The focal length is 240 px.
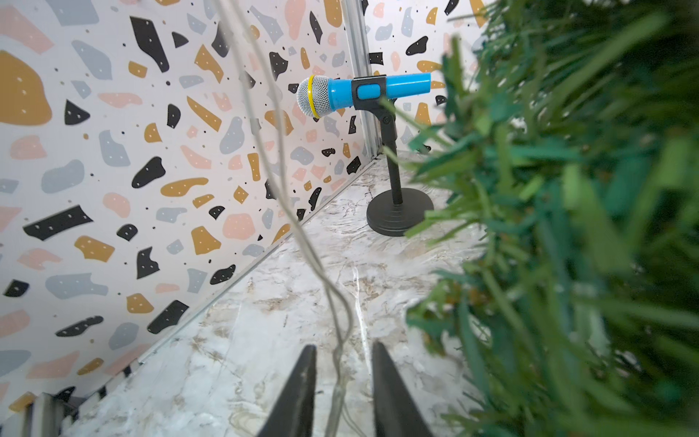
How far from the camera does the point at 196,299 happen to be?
437mm

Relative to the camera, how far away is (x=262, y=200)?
1.612ft

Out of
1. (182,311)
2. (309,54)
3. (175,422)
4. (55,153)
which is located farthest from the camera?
(309,54)

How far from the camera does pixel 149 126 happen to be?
13.56 inches

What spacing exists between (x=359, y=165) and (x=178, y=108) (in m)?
0.430

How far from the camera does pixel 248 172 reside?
1.503 feet

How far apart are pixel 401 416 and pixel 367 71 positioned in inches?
25.28

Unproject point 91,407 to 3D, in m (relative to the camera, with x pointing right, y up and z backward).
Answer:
(-0.317, -0.223, -0.307)

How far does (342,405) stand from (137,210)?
0.365 m

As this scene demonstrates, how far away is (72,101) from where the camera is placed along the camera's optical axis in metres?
0.289

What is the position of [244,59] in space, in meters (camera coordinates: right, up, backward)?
(-0.169, 0.249, -0.414)

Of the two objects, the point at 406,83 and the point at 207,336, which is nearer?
the point at 406,83

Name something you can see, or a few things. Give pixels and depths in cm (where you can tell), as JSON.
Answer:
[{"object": "blue toy microphone", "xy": [363, 92], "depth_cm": 31.9}, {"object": "wire", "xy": [339, 393]}]

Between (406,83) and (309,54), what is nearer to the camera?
(406,83)

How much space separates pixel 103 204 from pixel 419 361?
0.431 metres

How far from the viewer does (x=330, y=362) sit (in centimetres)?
26.4

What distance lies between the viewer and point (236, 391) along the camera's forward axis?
26.5 centimetres

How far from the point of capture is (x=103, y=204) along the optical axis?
1.070ft
